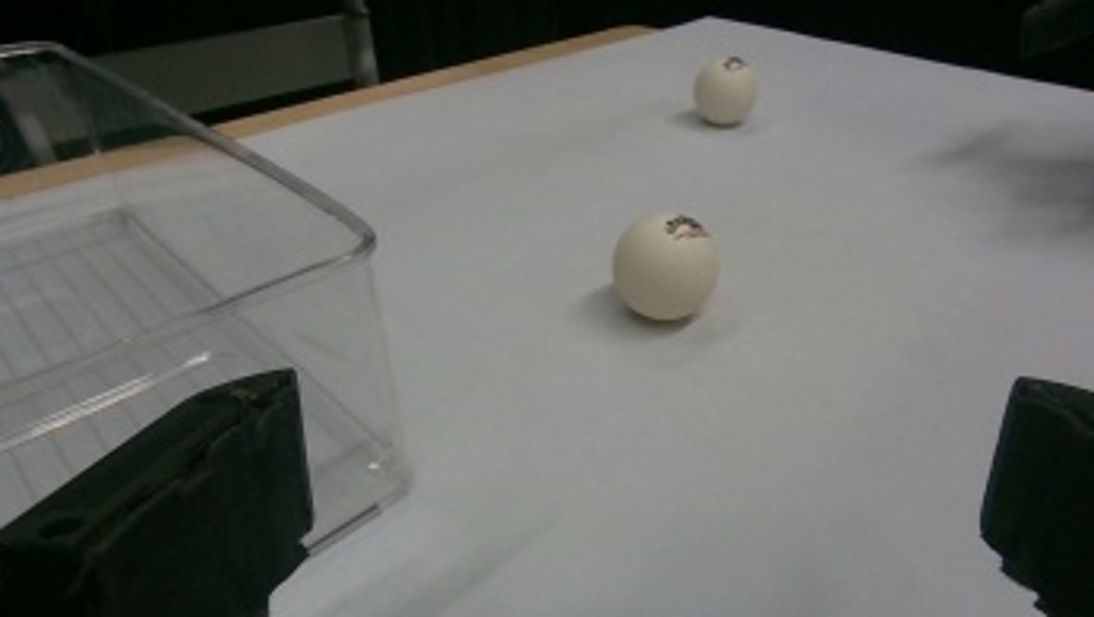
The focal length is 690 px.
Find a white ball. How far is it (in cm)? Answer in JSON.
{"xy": [728, 80], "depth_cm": 41.6}
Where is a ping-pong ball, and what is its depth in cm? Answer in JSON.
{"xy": [668, 261], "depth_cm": 24.4}
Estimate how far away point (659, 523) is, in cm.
19.2
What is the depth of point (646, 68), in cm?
53.8
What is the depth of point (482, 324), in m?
0.266
